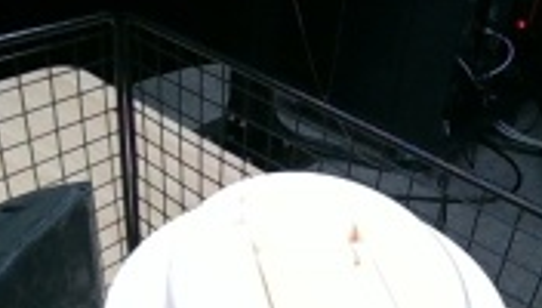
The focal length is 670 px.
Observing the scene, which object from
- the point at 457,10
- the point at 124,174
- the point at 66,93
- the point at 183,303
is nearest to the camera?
the point at 183,303

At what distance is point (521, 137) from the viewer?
6.287 ft

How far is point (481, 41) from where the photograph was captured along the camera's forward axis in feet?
5.708

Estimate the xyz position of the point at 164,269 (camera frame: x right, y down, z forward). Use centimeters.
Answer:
(-2.2, 2.5, 14.6)

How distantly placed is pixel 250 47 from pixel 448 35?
45.8 centimetres

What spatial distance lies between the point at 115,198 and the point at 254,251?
32.9 cm

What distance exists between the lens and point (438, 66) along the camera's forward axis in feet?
5.155

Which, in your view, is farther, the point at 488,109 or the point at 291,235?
the point at 488,109

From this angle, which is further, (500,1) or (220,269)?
(500,1)

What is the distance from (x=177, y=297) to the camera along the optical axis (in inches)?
5.18

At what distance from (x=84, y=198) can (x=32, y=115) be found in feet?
1.576

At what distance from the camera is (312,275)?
5.30 inches

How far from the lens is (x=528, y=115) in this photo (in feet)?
6.706

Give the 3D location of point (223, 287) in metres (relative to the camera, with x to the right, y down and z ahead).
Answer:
(-0.009, 0.026, 0.132)

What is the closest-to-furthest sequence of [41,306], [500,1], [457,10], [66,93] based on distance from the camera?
1. [41,306]
2. [66,93]
3. [457,10]
4. [500,1]

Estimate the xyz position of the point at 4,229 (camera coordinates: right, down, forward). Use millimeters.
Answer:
(-29, 8, 78)

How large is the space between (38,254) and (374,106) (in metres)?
1.687

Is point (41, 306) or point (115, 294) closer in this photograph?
point (41, 306)

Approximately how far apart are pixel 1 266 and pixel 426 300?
0.278ft

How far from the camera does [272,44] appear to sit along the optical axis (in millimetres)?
1597

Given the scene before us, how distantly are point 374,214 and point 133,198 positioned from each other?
0.694 feet

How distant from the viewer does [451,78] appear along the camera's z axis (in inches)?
62.77

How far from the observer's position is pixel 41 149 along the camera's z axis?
19.77 inches
